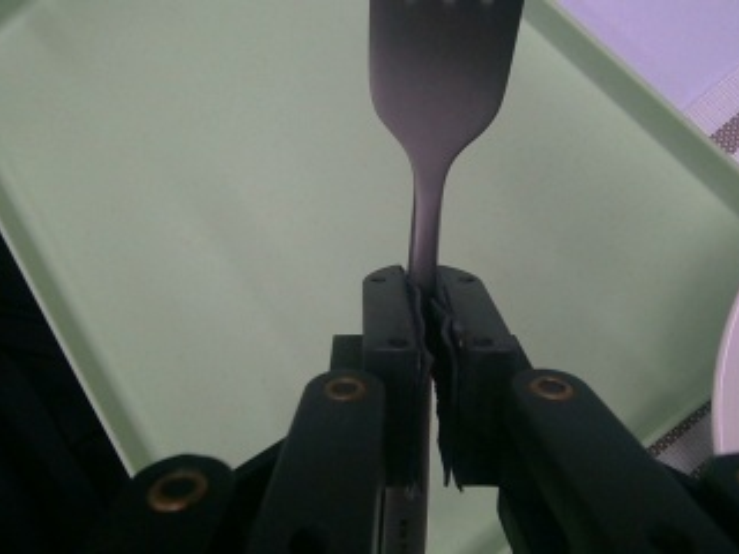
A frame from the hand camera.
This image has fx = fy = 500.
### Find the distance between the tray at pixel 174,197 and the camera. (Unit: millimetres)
246 millimetres

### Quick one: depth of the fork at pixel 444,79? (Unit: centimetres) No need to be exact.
9 centimetres

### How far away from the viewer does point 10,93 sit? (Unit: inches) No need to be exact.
11 inches

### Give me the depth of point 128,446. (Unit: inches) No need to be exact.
9 inches

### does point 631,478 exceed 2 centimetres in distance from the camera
yes

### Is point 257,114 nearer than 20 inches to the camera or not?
yes

